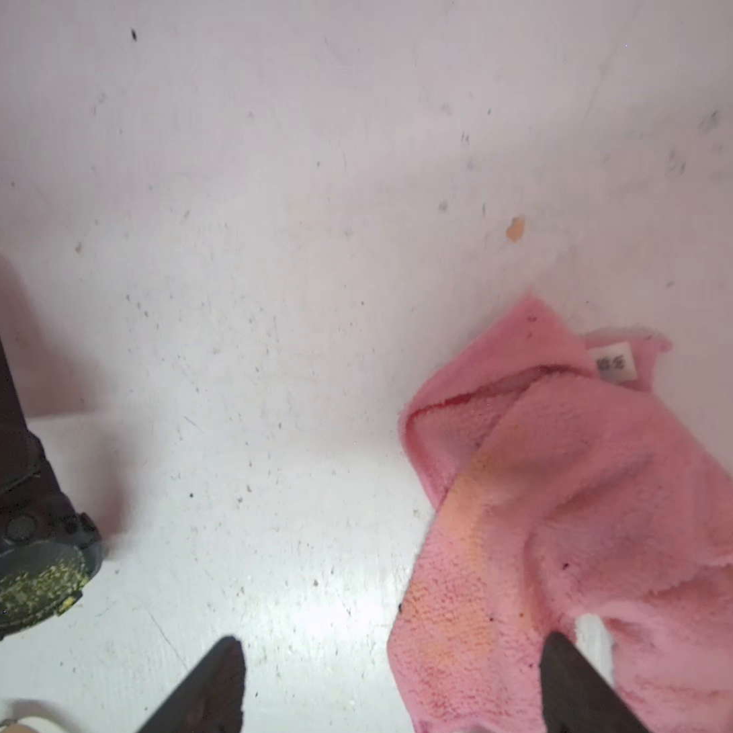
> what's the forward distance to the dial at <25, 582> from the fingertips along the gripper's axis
5.8 cm
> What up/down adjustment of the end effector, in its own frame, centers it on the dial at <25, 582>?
Down: 4.2 cm
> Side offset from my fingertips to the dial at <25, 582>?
Left: 13.7 cm
